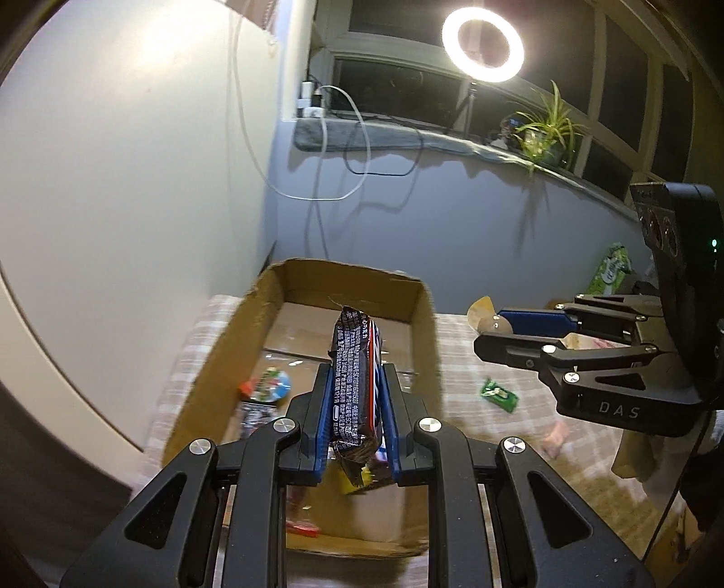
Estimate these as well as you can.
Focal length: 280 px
### Which one is closer up, the surface at (192, 245) or the surface at (467, 125)? Use a full sentence.
Looking at the surface at (192, 245) and the surface at (467, 125), the camera sits closer to the surface at (192, 245).

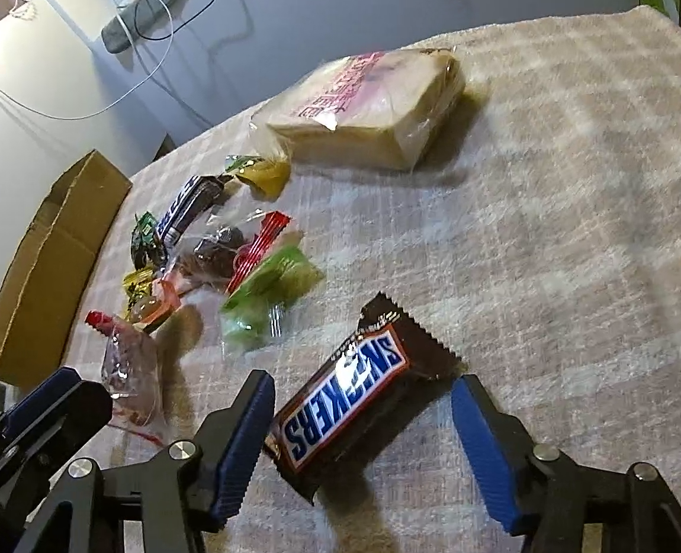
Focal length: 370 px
### Which one is closer up, the surface at (442, 65) or the surface at (49, 207)? Use a full sentence.
Looking at the surface at (442, 65) and the surface at (49, 207), the camera sits closer to the surface at (442, 65).

